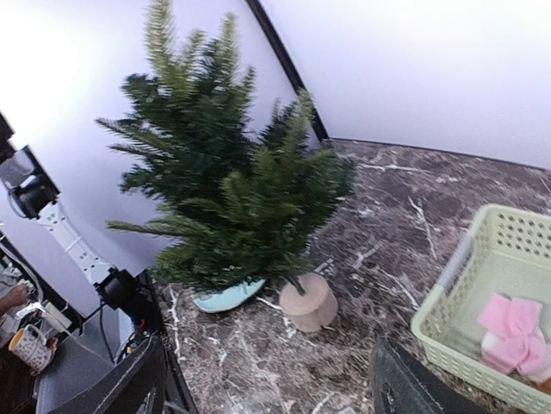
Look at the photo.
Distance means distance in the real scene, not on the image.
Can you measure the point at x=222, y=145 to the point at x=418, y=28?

19.8 inches.

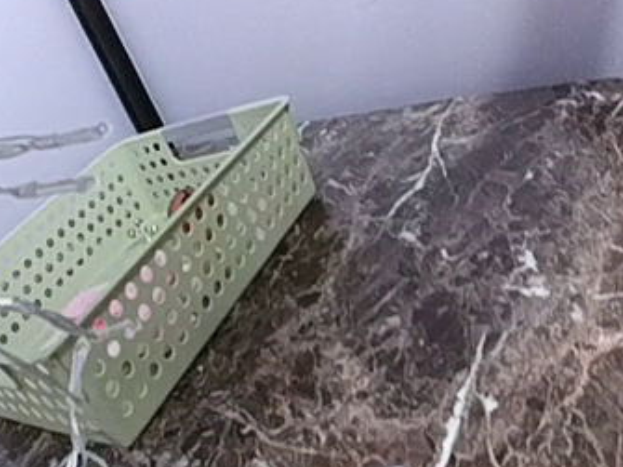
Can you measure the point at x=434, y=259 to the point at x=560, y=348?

4.6 inches.

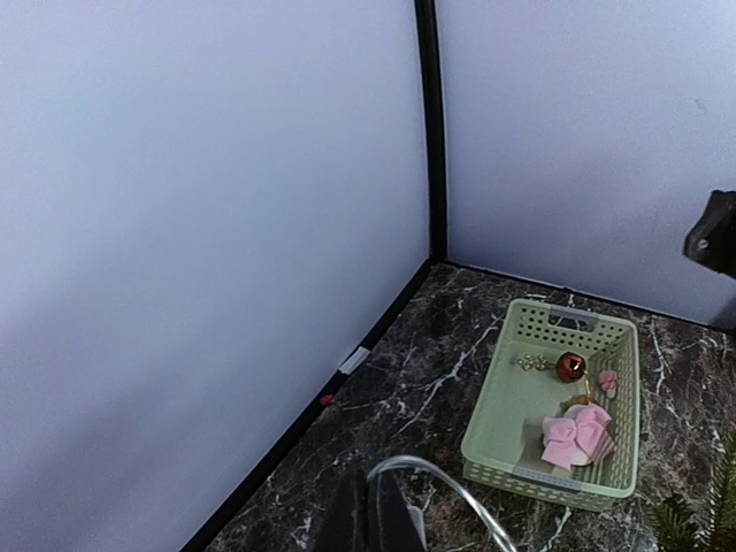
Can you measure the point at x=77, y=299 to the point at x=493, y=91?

28.4 inches.

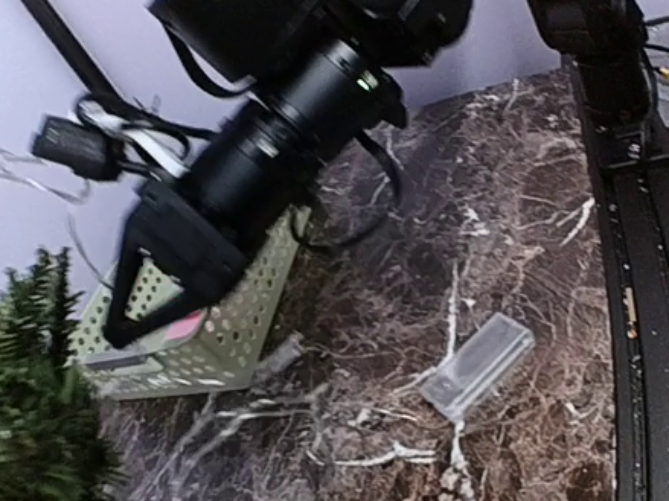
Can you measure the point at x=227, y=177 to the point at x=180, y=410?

11.3 inches.

